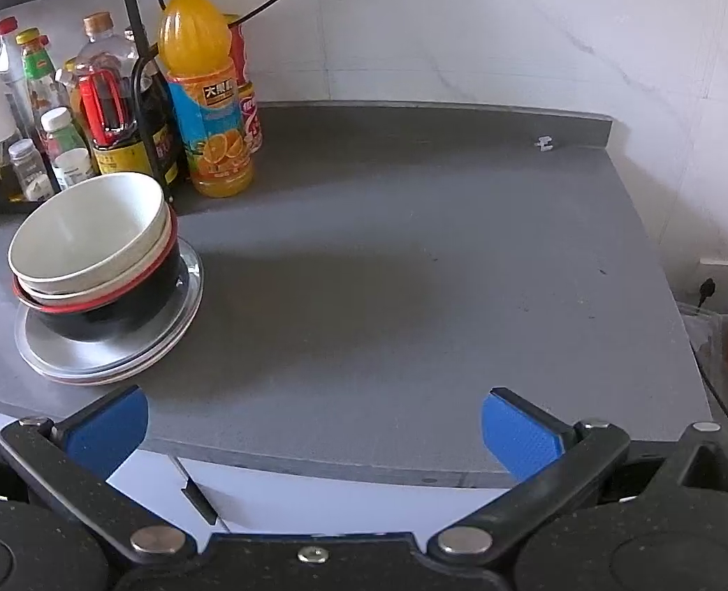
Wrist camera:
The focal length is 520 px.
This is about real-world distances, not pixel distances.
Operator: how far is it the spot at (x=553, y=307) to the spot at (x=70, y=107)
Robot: 0.64 m.
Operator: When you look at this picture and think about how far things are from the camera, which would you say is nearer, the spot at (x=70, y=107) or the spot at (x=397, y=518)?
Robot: The spot at (x=397, y=518).
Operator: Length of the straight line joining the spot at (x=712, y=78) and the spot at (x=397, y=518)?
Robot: 0.76 m.
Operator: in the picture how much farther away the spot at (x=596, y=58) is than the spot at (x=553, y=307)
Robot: 0.13 m.
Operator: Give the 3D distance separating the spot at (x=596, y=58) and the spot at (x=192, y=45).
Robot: 0.55 m.
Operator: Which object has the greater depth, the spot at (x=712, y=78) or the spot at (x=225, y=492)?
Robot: The spot at (x=712, y=78).
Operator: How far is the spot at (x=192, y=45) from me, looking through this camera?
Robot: 0.50 m.
